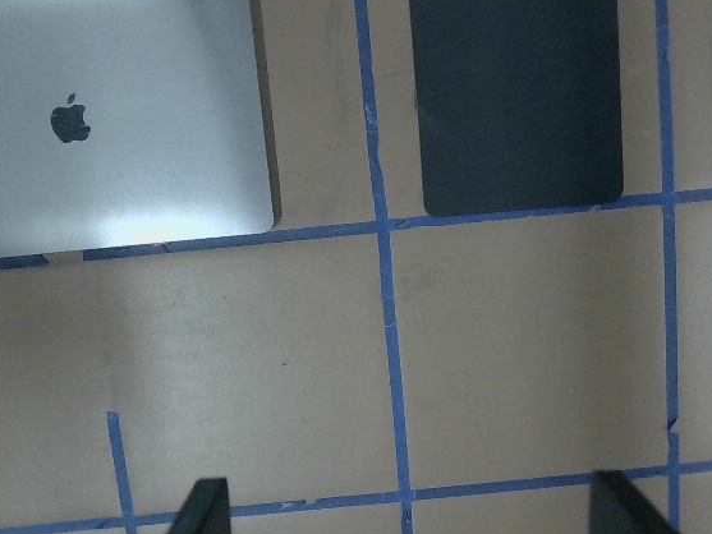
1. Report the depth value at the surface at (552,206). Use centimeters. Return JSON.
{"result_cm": 49.2}
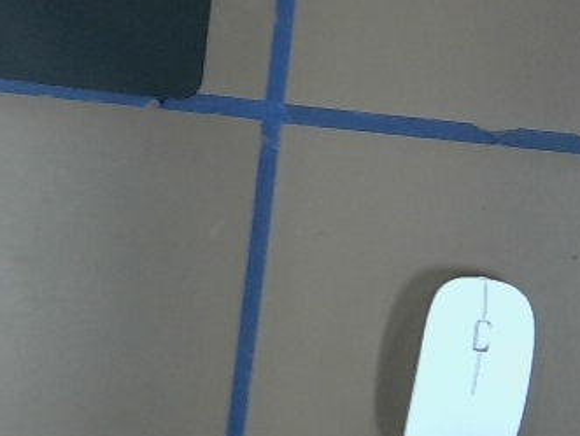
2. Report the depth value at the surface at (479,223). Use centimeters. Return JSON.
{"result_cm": 43.1}
